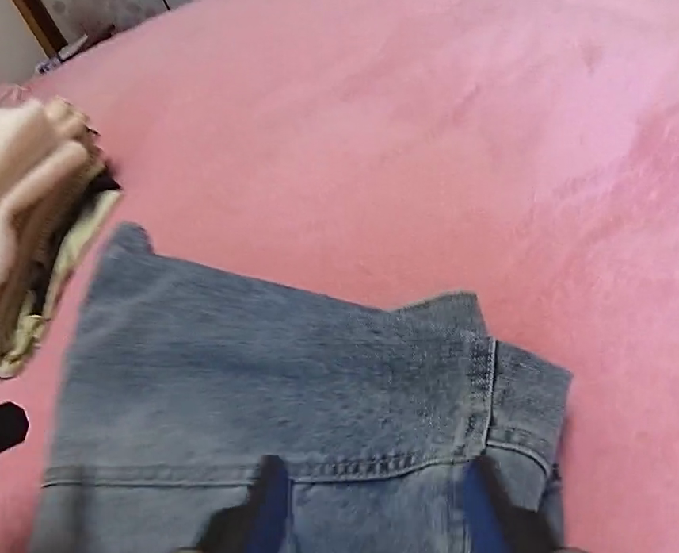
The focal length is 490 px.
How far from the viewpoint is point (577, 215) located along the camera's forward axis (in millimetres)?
277

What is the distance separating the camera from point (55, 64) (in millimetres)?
1548

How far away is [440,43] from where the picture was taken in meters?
0.486

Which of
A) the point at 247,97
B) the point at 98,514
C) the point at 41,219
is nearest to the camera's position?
the point at 98,514

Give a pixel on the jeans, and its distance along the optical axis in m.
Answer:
(295, 367), 0.223 m

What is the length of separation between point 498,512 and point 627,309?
19.0 centimetres

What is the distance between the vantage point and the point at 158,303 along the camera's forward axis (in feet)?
0.832

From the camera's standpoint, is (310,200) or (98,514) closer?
(98,514)

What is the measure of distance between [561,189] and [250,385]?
229 millimetres

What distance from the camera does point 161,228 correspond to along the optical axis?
1.373 feet

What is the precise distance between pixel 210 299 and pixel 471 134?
23.7 centimetres

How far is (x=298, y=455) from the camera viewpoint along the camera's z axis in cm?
20.5

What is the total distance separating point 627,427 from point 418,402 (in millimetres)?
100

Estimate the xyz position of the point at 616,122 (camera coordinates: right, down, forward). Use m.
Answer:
(0.210, -0.127, 0.321)

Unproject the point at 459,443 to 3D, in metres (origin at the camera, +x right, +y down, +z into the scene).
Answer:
(0.049, 0.068, 0.187)

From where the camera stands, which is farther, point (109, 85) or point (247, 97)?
point (109, 85)

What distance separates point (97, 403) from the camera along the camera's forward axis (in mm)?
234

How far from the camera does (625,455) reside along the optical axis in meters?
0.180
